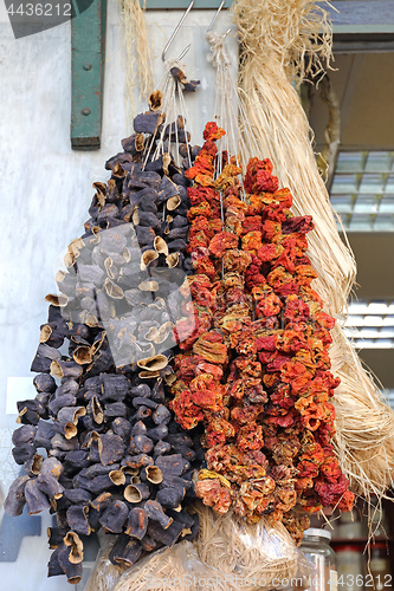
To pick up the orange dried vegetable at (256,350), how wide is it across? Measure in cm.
I'd put it at 23.2 cm.

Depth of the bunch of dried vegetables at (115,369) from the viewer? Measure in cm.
Roughly 149.3 cm from the viewpoint.

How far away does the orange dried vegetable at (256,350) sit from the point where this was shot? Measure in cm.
The orange dried vegetable at (256,350) sits about 145.5 cm away.

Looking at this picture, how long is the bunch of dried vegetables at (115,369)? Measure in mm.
That's around 737 mm.

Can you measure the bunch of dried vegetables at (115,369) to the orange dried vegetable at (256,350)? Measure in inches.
Roughly 8.5 in in a straight line.

